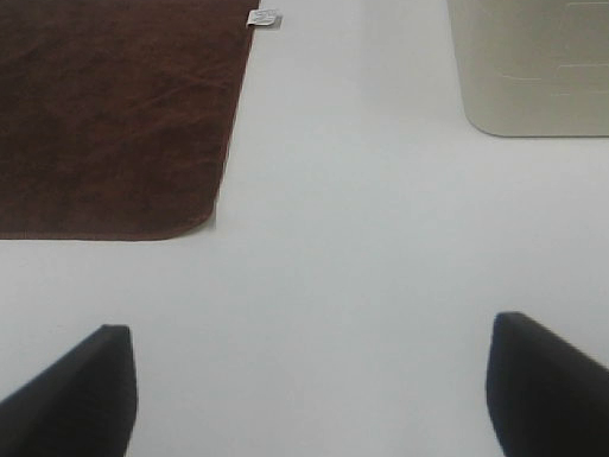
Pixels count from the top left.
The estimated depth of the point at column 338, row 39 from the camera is 554 millimetres.
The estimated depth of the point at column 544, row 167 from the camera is 454 millimetres.
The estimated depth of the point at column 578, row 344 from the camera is 368 millimetres.
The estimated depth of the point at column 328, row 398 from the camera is 359 millimetres.
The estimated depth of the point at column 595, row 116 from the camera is 437 millimetres.
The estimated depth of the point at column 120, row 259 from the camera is 421 millimetres.
